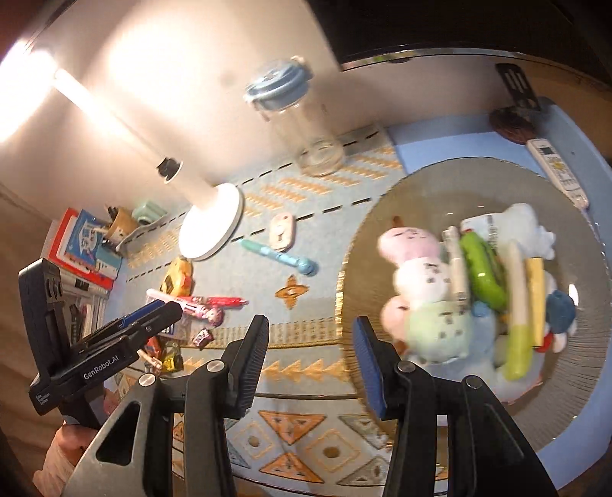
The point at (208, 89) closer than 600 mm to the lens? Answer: Yep
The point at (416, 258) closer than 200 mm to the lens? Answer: Yep
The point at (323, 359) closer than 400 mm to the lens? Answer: Yep
